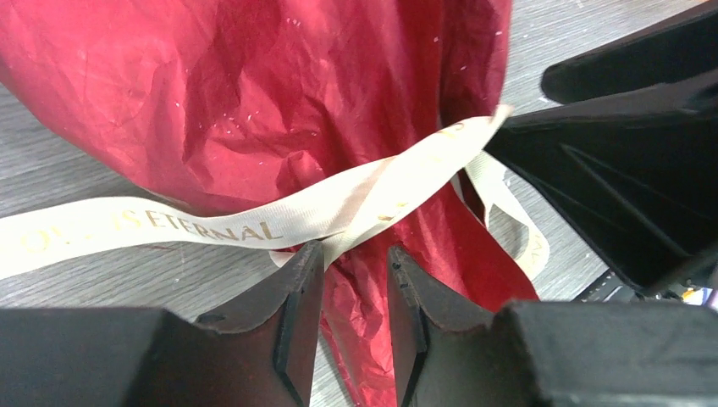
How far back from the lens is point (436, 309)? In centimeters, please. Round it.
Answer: It's about 8 cm away.
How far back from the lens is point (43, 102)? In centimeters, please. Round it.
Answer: It's about 11 cm away.
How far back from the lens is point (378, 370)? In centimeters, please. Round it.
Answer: It's about 18 cm away.
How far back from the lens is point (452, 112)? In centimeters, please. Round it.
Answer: It's about 18 cm away.
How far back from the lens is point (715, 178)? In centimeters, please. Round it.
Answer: It's about 9 cm away.
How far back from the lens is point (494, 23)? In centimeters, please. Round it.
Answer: It's about 16 cm away.
